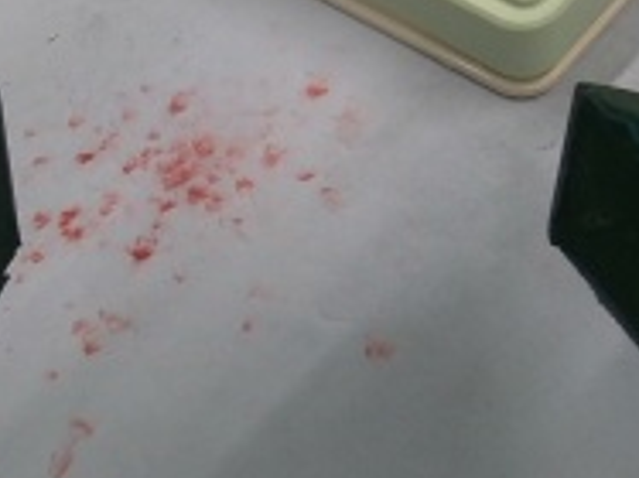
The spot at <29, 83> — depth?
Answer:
7.1 inches from the camera.
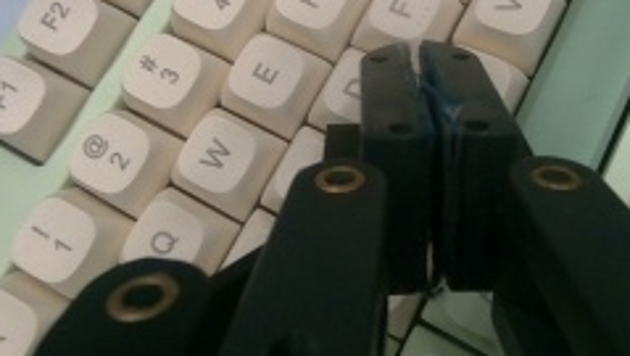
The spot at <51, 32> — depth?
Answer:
4.9 inches from the camera.
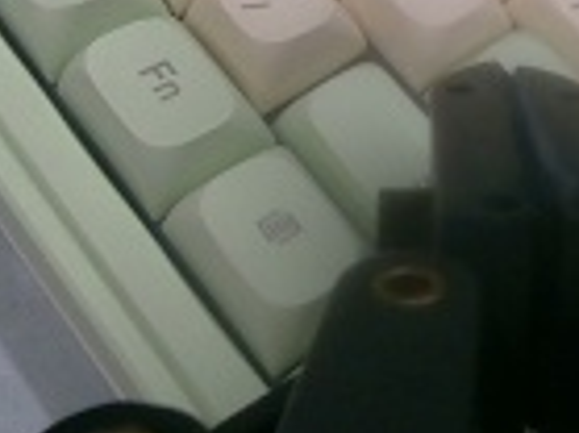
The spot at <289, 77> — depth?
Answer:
4.5 inches from the camera.
